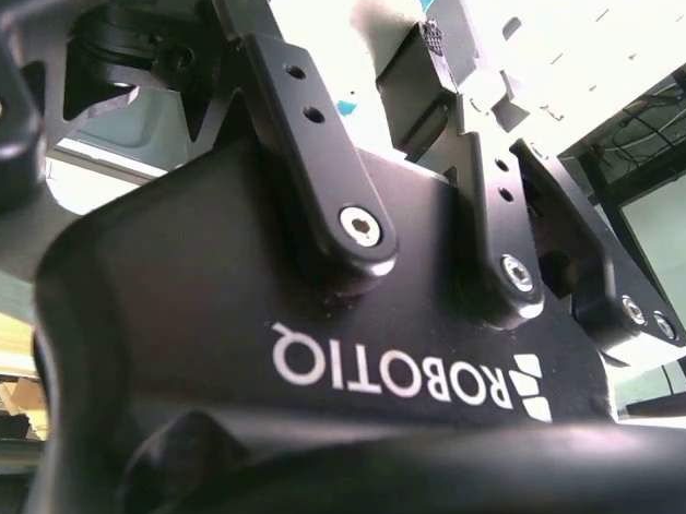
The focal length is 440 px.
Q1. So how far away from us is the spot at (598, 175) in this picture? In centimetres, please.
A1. ~173.4 cm

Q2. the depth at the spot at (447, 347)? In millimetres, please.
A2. ~80 mm

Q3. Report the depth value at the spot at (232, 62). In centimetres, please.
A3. ~9.8 cm

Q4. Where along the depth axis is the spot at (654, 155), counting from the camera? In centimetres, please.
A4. ~172.7 cm

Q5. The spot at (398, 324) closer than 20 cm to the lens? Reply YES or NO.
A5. YES

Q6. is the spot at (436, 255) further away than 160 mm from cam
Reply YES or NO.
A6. NO

